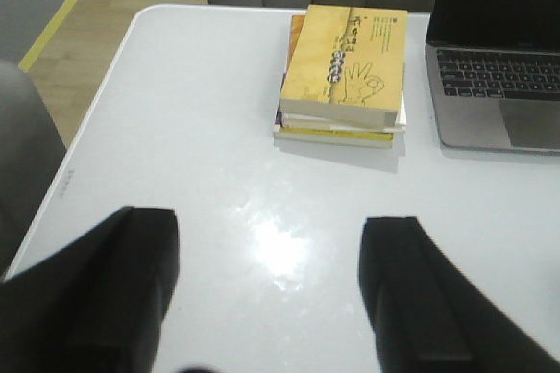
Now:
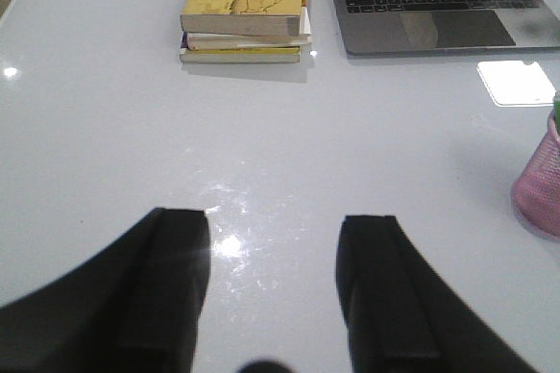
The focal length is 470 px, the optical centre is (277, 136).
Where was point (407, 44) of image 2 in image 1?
[506, 141]
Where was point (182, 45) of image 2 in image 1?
[276, 121]
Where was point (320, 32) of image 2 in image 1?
[413, 114]
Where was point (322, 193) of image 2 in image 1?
hidden
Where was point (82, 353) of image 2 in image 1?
on the gripper
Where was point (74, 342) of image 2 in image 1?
on the gripper
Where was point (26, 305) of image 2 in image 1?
on the gripper
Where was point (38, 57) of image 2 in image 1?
[142, 119]
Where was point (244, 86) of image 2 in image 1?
[334, 171]
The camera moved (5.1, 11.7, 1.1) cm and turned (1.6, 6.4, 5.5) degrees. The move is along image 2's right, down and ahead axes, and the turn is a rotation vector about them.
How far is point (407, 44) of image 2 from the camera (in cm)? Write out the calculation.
Same point in image 1: (506, 141)
Lens distortion: small
With the camera's turn undone = (506, 141) rotated by (-1.6, -6.4, -5.5) degrees = (444, 135)
Shift in y = 135 − 44 = 91 px
Pixels from centre = 135 − 136 = -1 px
Depth = (focal length × move down − pixels from centre × move ahead) ÷ shift = (470 × 11.7 − (-1) × 1.1) ÷ 91 = (5499 − (-1.1)) ÷ 91 = 5500.1 ÷ 91 = 60.4 cm
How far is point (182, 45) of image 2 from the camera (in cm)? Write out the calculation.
Same point in image 1: (276, 121)
Lens distortion: small
With the camera's turn undone = (276, 121) rotated by (-1.6, -6.4, -5.5) degrees = (223, 137)
Shift in y = 137 − 45 = 92 px
Pixels from centre = 137 − 136 = 1 px
Depth = (focal length × move down − pixels from centre × move ahead) ÷ shift = (470 × 11.7 − 1 × 1.1) ÷ 92 = (5499 − 1.1) ÷ 92 = 5497.9 ÷ 92 = 59.8 cm
